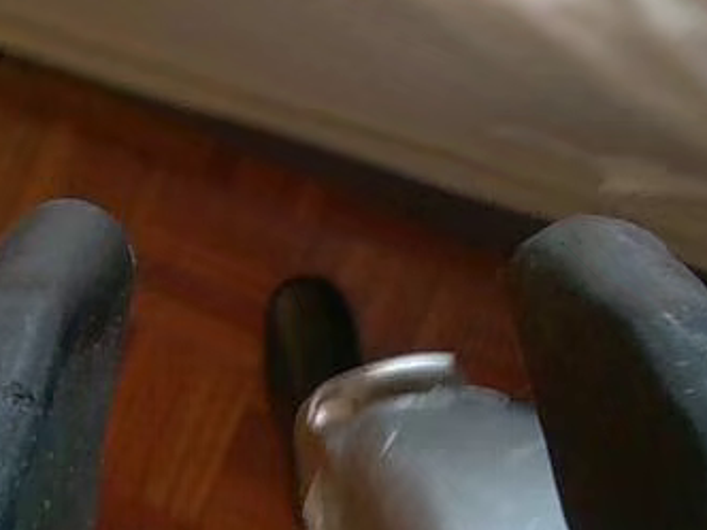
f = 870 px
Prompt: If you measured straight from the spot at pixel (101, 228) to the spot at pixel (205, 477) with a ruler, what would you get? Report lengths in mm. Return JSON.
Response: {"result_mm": 617}

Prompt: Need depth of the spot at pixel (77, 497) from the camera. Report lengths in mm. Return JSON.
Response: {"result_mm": 76}

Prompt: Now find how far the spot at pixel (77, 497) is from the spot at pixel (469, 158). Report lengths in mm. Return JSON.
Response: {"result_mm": 323}

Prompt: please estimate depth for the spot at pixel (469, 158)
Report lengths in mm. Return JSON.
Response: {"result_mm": 382}

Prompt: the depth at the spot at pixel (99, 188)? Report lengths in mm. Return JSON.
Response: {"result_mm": 657}

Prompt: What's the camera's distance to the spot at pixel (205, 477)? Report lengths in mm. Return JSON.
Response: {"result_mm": 678}

